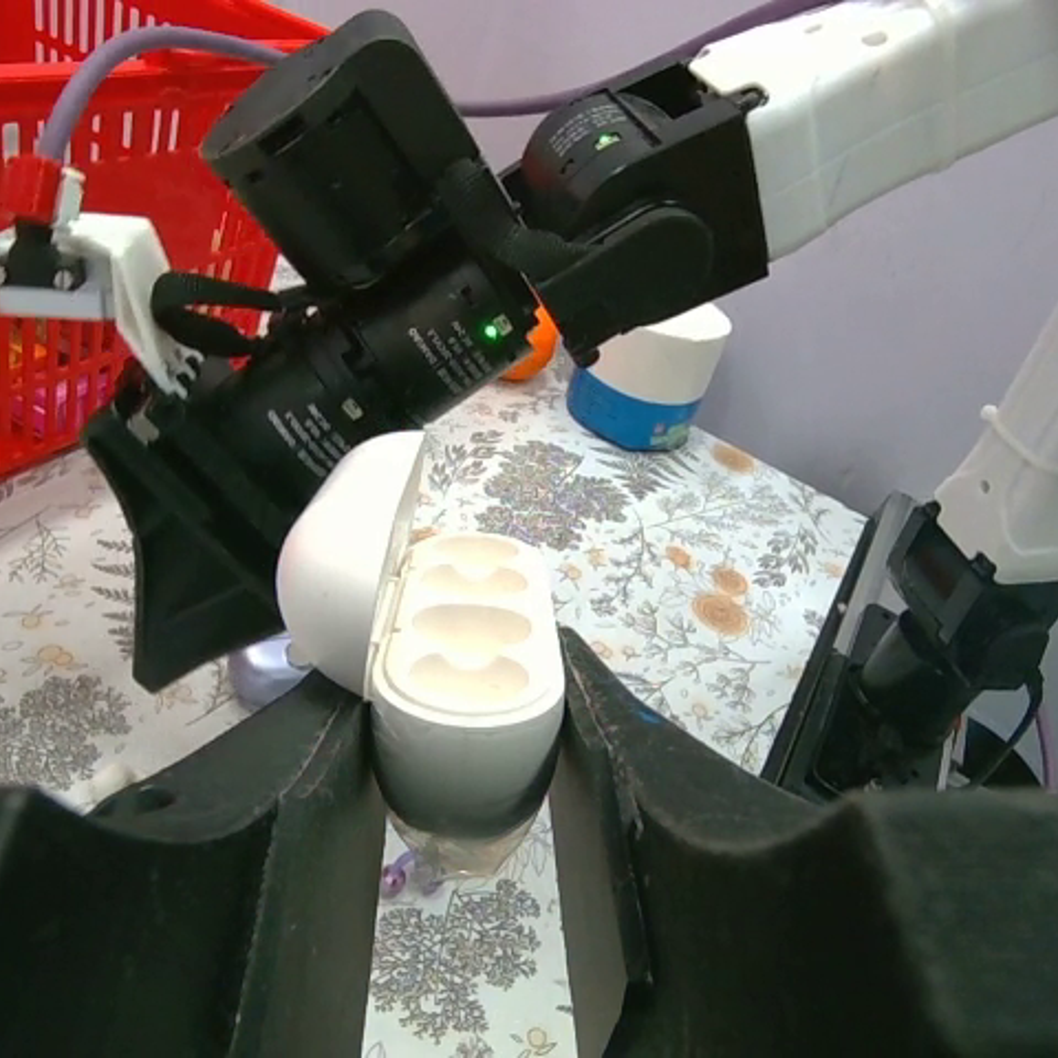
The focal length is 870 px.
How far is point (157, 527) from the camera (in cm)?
30.7
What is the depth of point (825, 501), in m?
0.740
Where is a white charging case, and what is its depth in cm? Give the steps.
Position in the image: (437, 629)
Endpoints: (338, 469), (538, 803)
Apparent size = √((538 - 338)² + (803 - 469)²) = 389 px
True size ≈ 5.2 cm
Depth = focal length · true size / apparent size = 870 · 5.2 / 389 = 11.6 cm
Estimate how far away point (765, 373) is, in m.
0.779
